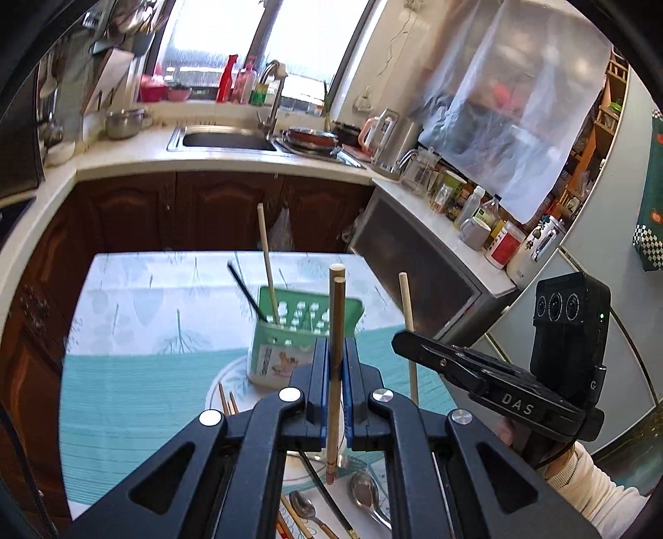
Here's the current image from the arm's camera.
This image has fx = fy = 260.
Measured from the camera, the spot at pixel (387, 382) sits behind the spot at pixel (385, 421) by 0.360 meters.
From the camera's viewpoint, the farther of the spot at pixel (464, 132) and the spot at pixel (198, 309) is the spot at pixel (464, 132).
Measured from the camera, the spot at pixel (307, 285) is 0.548 meters away.
The camera sees the spot at pixel (376, 333) at a depth of 0.512 meters.
Relative to the camera, the spot at pixel (333, 212) sits at a depth of 1.048 meters.
The distance separating the spot at pixel (198, 309) and the spot at pixel (333, 212) is roughly 0.765 meters.
The direct distance between the spot at pixel (376, 333) and the spot at pixel (385, 421) works out to 0.456 meters.
